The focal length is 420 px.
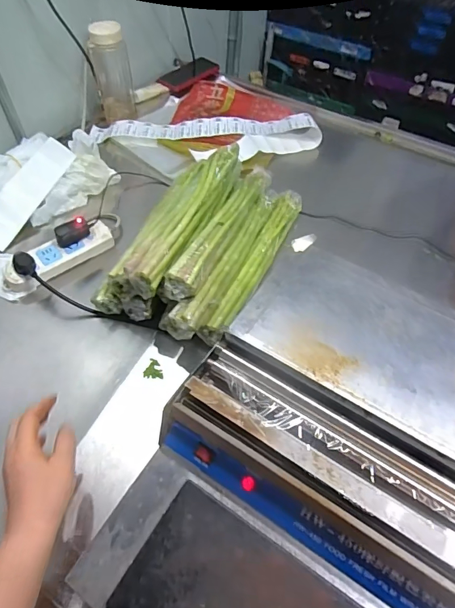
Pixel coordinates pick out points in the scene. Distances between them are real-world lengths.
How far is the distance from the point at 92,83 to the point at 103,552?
2.989 ft

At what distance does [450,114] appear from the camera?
1.328 m

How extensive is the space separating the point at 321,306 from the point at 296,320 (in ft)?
0.108

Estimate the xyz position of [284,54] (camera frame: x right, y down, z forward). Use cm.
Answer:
(20.0, -87.2, 147.2)

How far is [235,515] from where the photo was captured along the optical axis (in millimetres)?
395

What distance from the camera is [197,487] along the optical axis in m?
0.410

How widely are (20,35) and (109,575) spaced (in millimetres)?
917

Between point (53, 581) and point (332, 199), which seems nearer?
point (53, 581)

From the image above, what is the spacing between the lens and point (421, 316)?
18.25 inches

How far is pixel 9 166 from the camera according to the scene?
2.545 ft

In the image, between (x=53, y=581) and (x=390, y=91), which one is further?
(x=390, y=91)

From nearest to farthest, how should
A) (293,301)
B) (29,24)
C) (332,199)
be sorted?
(293,301), (29,24), (332,199)

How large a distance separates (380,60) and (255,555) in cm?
144.4

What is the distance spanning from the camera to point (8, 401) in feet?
1.877

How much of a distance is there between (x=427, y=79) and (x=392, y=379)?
4.121 feet

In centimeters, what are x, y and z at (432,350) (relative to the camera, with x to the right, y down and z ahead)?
(21.4, 4.9, 43.8)

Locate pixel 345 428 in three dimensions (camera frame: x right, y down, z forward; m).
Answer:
(0.109, 0.115, 0.390)

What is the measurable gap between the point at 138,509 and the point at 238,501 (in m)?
0.100

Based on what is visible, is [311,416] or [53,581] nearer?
[311,416]

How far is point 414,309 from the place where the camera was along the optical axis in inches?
18.44

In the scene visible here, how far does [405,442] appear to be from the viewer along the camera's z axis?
0.381 metres

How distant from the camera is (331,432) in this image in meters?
0.391

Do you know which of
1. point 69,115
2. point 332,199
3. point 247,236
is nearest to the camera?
point 247,236
